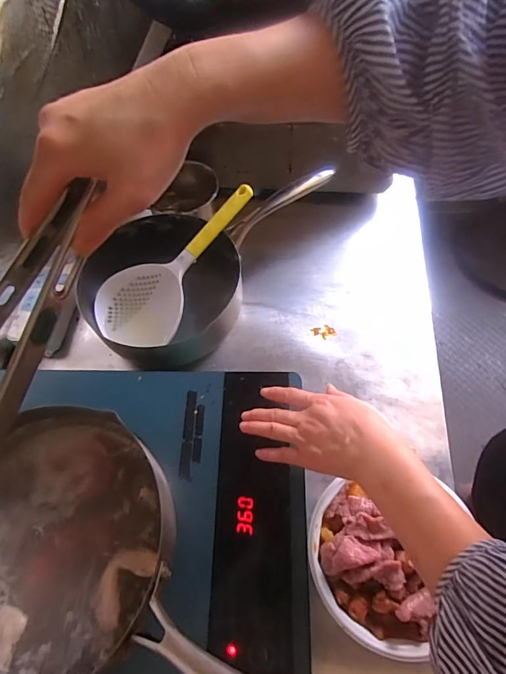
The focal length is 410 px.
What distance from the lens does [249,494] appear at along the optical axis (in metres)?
0.43

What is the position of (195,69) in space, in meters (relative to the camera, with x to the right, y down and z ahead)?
(-0.030, -0.142, 0.218)

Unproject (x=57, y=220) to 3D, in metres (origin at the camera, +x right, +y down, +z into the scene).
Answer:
(-0.129, -0.077, 0.272)

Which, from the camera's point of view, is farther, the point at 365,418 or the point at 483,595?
the point at 365,418

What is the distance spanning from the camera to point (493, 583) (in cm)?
25.0

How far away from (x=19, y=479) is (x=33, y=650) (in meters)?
0.15

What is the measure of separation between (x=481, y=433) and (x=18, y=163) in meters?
1.29

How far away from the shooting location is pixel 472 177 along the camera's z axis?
0.921 ft

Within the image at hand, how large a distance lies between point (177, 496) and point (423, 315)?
1.382 feet

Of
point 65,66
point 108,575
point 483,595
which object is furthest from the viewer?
point 65,66

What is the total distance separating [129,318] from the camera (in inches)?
24.03

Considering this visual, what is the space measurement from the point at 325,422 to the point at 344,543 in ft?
0.40

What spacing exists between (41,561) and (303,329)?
1.354 feet

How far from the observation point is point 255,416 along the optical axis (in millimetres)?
441

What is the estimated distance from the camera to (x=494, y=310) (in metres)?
1.36

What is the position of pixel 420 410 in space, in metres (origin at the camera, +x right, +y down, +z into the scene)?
(0.221, 0.097, 0.541)

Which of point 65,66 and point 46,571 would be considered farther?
point 65,66

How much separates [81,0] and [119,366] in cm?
67.5

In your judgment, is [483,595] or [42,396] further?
[42,396]

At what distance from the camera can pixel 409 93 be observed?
0.23m

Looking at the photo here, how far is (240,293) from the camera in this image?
0.64 meters

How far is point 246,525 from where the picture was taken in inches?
16.42

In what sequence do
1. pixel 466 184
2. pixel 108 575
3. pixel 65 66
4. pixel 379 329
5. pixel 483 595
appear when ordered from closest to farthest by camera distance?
pixel 483 595
pixel 466 184
pixel 108 575
pixel 379 329
pixel 65 66
